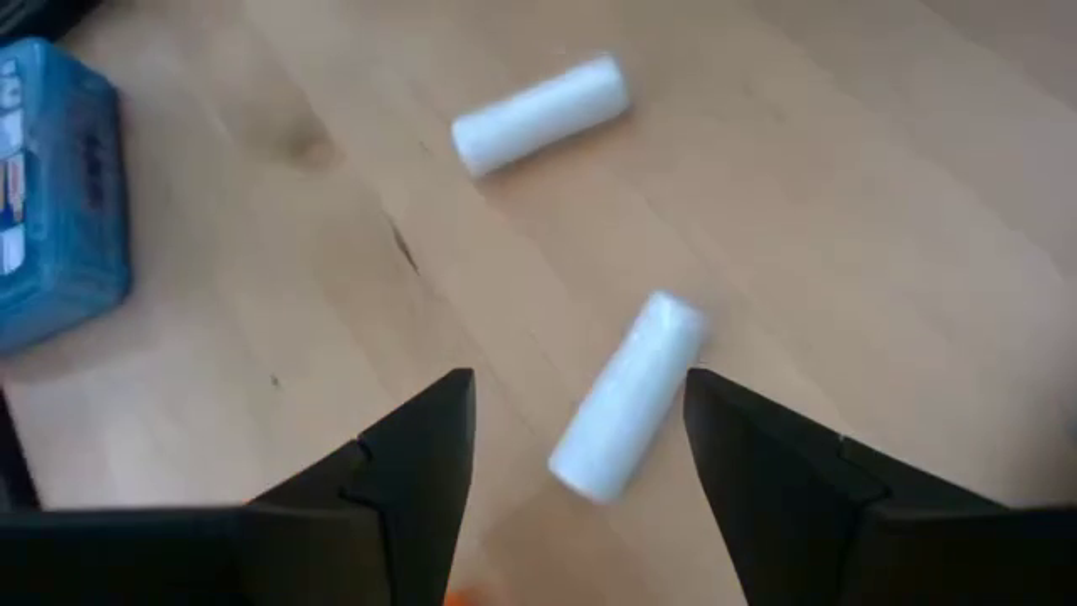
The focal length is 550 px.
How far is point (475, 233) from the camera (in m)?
0.248
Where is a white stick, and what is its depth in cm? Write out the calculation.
Pixel: (578, 100)
Endpoints: (457, 152), (624, 79)
Size in pixels = √((624 − 457)² + (152 − 79)²) = 182 px
Real size ≈ 7.6 cm
Distance from the camera = focal length × real size / size in pixels = 550 × 7.6 / 182 = 23.0 cm
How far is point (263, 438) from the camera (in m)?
0.249
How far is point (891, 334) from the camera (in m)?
0.198
